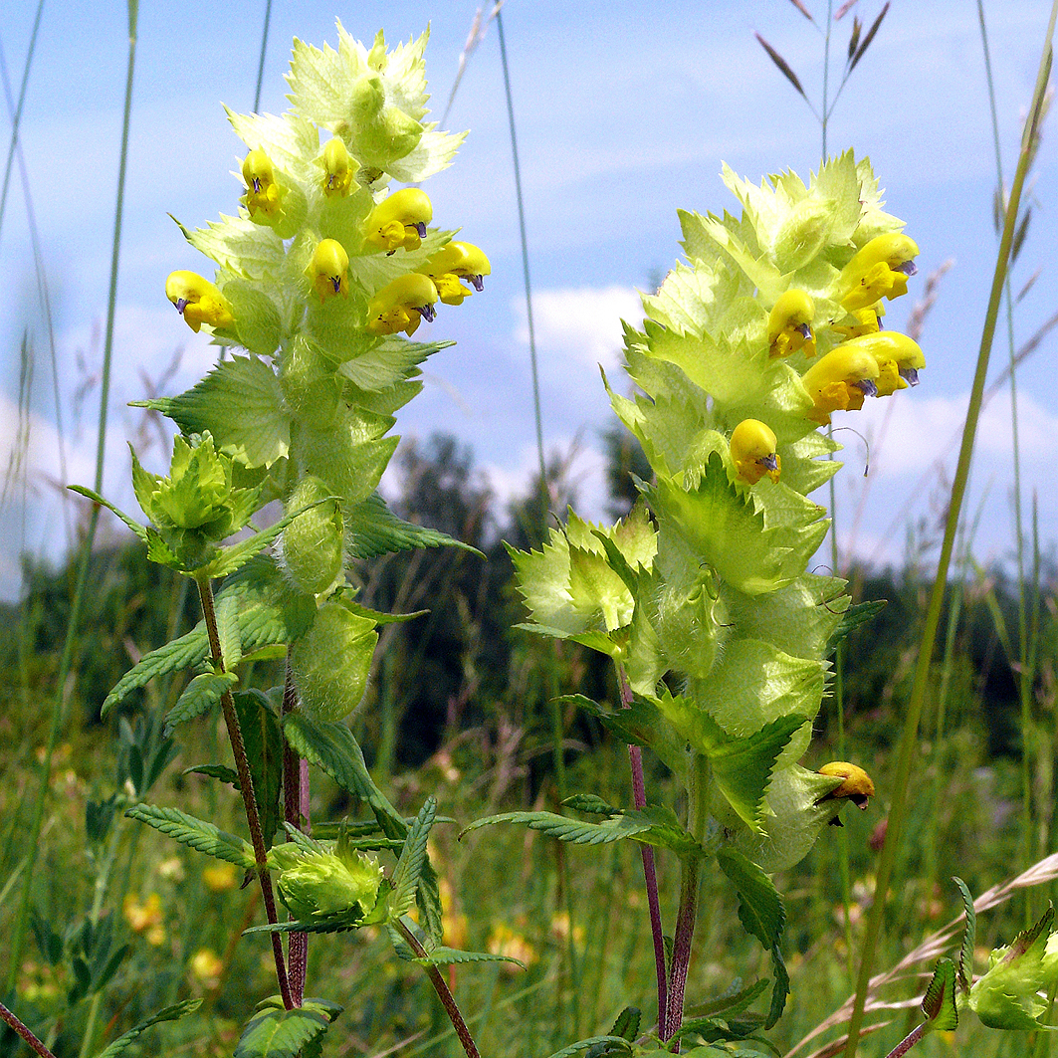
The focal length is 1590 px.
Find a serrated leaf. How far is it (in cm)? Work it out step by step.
Pixel: (263, 756)
Endpoints: (253, 690), (270, 846)
Size in the image = √((270 - 253)² + (846 - 690)²) = 157 px
Actual size ≈ 2.3 cm
Distance = focal length · actual size / size in the image = 1590 · 2.3 / 157 = 23.3 cm
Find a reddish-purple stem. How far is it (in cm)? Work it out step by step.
Pixel: (649, 862)
Endpoints: (620, 666), (665, 1021)
Size in the image = √((665 - 620)² + (1021 - 666)²) = 358 px
Actual size ≈ 5.1 cm
Distance = focal length · actual size / size in the image = 1590 · 5.1 / 358 = 22.7 cm
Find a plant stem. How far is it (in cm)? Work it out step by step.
Pixel: (246, 789)
Endpoints: (201, 576), (290, 1008)
Size in the image = √((290 - 201)² + (1008 - 576)²) = 441 px
Actual size ≈ 5.9 cm
Distance = focal length · actual size / size in the image = 1590 · 5.9 / 441 = 21.3 cm
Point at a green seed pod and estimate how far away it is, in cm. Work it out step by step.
Pixel: (333, 661)
Endpoints: (320, 720), (344, 606)
Size in the image = √((344 - 320)² + (720 - 606)²) = 116 px
Actual size ≈ 1.6 cm
Distance = focal length · actual size / size in the image = 1590 · 1.6 / 116 = 21.9 cm
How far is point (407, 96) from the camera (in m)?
0.245
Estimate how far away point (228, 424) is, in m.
0.233
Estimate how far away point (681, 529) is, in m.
0.208
